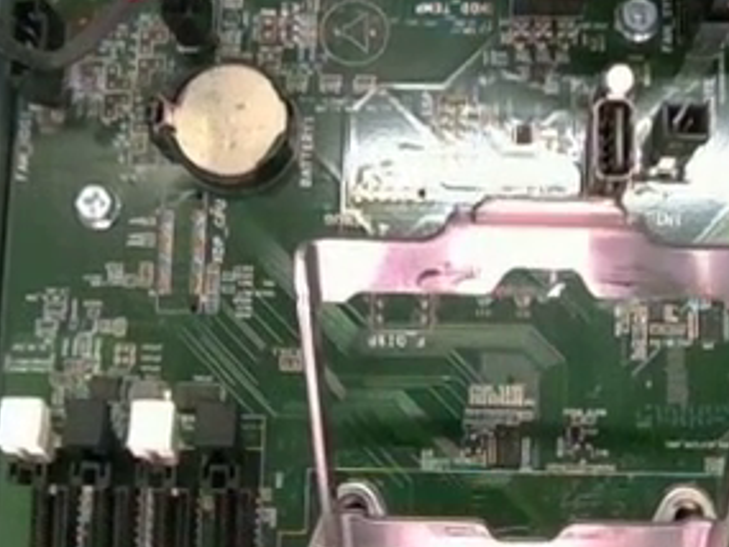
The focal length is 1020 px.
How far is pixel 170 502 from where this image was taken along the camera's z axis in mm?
169

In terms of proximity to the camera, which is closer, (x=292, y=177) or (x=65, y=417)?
(x=65, y=417)

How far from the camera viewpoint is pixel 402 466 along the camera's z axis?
170mm

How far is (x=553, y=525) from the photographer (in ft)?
0.54

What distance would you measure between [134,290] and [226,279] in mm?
16

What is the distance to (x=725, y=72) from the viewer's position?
0.588 feet

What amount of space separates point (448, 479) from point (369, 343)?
27 millimetres

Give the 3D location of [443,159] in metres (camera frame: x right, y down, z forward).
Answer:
(0.014, -0.020, 0.181)

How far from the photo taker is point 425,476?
16.9cm

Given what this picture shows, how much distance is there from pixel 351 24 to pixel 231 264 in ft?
0.16

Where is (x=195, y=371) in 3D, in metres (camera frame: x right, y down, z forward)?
(-0.029, 0.017, 0.177)

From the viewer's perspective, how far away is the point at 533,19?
7.29 inches

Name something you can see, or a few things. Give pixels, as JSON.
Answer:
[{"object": "cpu cover", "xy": [546, 251]}]

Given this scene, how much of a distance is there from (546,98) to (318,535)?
0.09 meters

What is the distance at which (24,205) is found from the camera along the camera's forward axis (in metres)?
0.19

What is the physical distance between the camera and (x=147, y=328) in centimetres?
18.0

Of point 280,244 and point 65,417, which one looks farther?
point 280,244

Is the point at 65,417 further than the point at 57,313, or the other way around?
the point at 57,313
